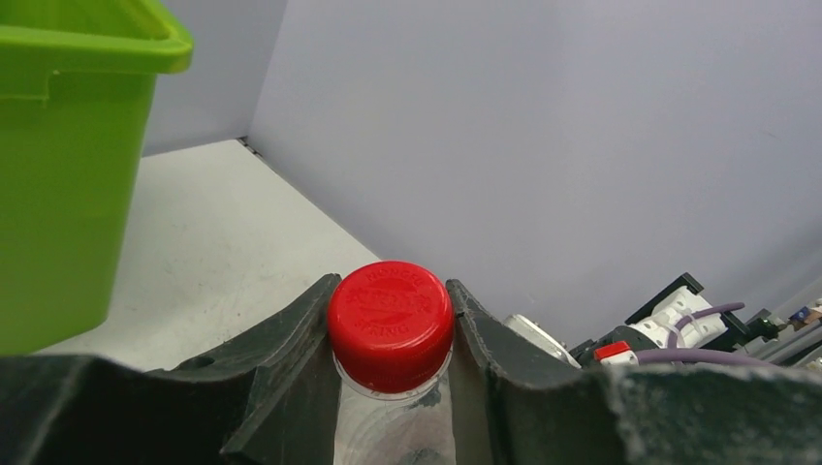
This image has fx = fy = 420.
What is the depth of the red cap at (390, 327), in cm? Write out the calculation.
Real span ≈ 3.6 cm
Edges: (390, 262), (390, 392)
Span in pixels = 392 - 262 = 130 px
Distance = focal length × real span / span in pixels = 420 × 3.6 / 130 = 11.6 cm
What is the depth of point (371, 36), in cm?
76.1
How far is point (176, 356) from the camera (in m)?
0.530
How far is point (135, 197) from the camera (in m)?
0.682
